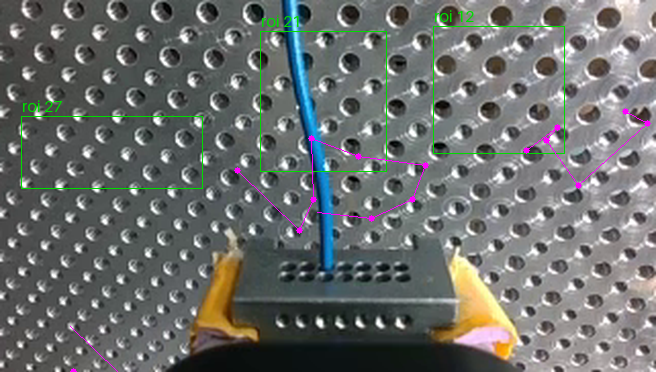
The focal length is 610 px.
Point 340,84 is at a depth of 268 mm.
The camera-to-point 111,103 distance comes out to 290 mm.
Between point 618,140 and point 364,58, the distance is 113 mm.
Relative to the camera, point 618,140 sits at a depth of 261 mm.
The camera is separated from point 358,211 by 300 mm.
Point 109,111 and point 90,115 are 10 mm apart.
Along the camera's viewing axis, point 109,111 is 293 mm out.
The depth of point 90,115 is 296 mm.
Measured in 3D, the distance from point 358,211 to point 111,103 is 128 mm.
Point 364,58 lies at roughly 260 mm from the camera.
